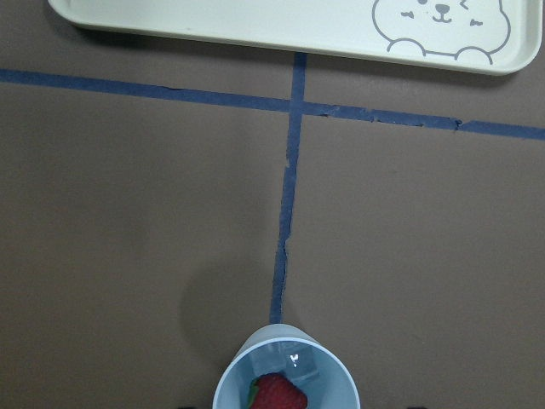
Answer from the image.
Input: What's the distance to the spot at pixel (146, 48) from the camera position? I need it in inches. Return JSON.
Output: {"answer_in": 11.8}
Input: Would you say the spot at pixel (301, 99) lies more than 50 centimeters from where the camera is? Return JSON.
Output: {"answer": false}
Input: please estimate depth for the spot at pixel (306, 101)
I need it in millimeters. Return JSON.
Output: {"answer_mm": 303}
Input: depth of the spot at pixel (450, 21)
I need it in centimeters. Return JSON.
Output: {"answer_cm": 31.3}
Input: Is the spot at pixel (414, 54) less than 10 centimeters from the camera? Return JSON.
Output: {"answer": false}
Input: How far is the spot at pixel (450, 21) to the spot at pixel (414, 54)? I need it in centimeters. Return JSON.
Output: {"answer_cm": 4.1}
